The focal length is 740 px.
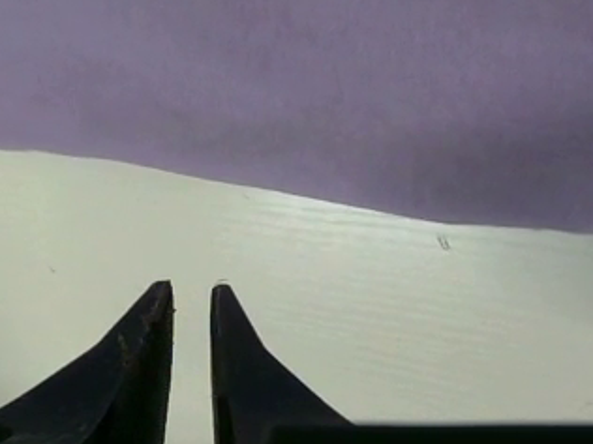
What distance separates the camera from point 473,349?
24.0 centimetres

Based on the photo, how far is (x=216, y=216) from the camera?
261 millimetres

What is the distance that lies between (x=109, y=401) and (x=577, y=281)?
0.537 feet

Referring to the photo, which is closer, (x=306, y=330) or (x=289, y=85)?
(x=289, y=85)

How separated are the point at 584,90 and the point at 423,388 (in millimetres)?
115

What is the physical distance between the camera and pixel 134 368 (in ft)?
0.32

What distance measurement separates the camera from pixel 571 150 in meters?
0.20

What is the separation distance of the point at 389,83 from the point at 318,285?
0.08m

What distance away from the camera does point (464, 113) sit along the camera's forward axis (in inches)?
8.02

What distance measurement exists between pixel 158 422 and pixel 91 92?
159mm

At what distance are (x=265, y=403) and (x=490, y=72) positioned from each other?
135 millimetres

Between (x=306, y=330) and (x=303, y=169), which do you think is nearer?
(x=303, y=169)

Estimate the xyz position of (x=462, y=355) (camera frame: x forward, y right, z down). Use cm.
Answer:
(24.3, 5.2, 4.2)

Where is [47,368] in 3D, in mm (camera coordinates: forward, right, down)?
(352, -122, 72)

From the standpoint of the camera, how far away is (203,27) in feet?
0.74

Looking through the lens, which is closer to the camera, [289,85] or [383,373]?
[289,85]

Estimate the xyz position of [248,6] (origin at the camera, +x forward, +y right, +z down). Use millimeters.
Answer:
(216, -14, -64)

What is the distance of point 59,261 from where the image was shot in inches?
12.22

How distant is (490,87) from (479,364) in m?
0.09

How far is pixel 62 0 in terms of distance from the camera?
0.24 metres

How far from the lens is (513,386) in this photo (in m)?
0.24
